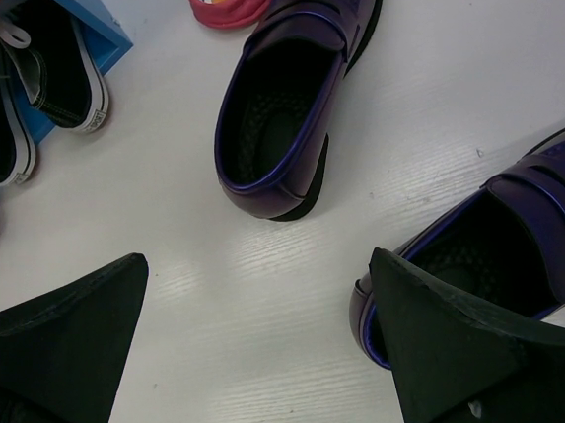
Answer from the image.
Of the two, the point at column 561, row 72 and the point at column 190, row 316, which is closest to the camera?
point at column 561, row 72

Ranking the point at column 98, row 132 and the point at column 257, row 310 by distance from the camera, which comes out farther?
point at column 98, row 132

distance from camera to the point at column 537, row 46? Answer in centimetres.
31.4

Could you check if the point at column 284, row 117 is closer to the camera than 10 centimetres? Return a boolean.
False

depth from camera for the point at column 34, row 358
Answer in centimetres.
7.8

